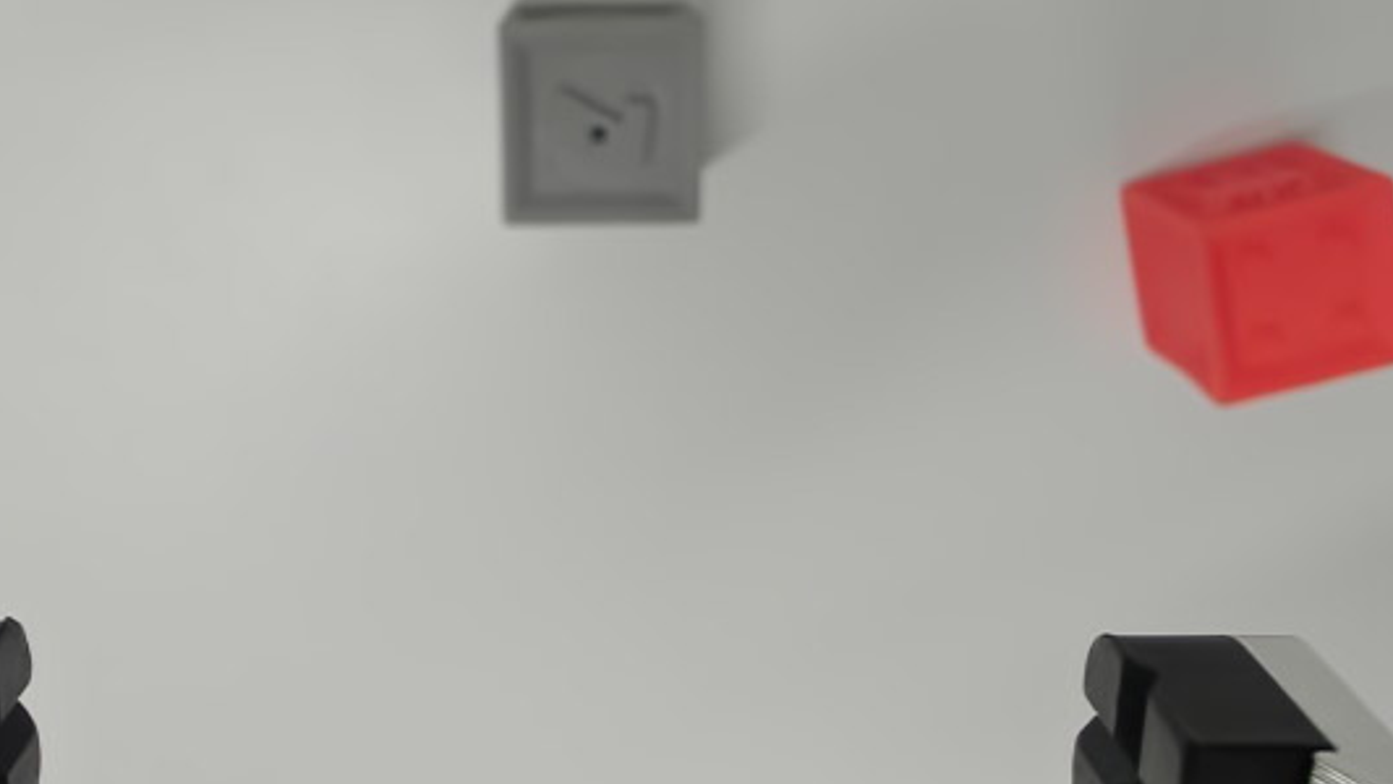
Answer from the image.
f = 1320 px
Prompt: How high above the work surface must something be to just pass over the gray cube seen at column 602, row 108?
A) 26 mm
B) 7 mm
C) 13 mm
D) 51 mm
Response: D) 51 mm

